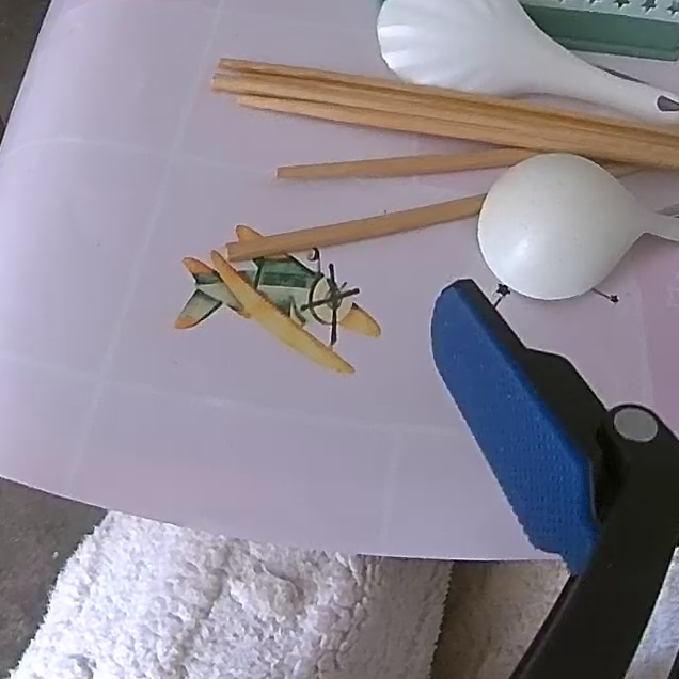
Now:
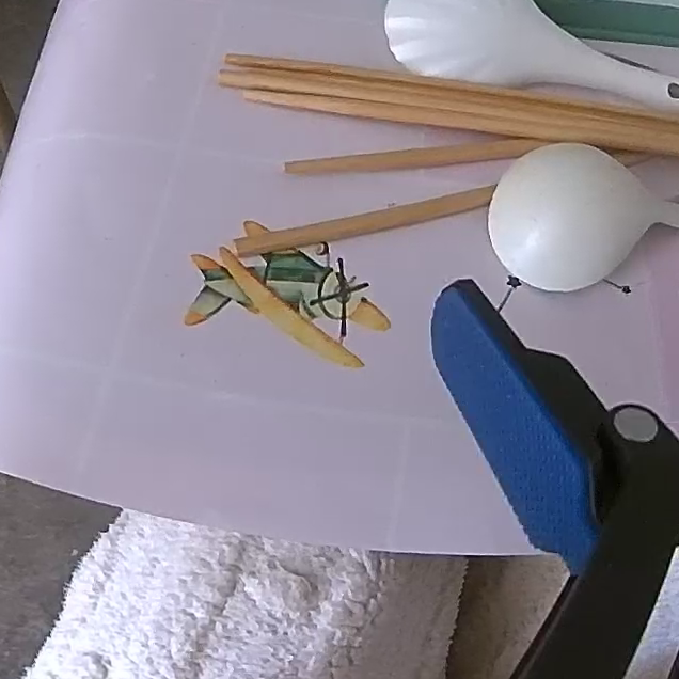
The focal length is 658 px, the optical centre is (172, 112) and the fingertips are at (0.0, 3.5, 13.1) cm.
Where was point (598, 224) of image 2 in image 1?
[588, 233]
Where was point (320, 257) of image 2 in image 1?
[312, 263]
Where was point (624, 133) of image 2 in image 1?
[614, 145]
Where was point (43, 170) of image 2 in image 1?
[33, 174]
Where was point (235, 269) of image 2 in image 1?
[226, 273]
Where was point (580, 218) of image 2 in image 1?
[570, 227]
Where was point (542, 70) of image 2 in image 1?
[534, 81]
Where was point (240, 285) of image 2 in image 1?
[232, 289]
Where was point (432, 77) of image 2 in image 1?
[425, 86]
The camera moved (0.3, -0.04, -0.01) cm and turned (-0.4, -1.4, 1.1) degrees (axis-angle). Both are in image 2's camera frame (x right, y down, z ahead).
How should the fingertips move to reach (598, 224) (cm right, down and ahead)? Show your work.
Match in image 1: (588, 233)
Lens distortion: too large to triangulate
Depth ≈ 17.6 cm
Right of the camera ≈ 13.6 cm
Down from the camera ≈ 3.6 cm
Offset = (right, down, depth) − fingertips = (13.6, 3.6, 17.6) − (0.0, 3.5, 13.1) = (13.6, 0.1, 4.5) cm
Between the fingers? no
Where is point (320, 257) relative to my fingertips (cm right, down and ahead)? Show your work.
Match in image 1: (312, 263)
Lens distortion: too large to triangulate
Depth ≈ 21.1 cm
Right of the camera ≈ 4.9 cm
Down from the camera ≈ 4.8 cm
Offset = (right, down, depth) − fingertips = (4.9, 4.8, 21.1) − (0.0, 3.5, 13.1) = (4.9, 1.3, 8.0) cm
Between the fingers? no
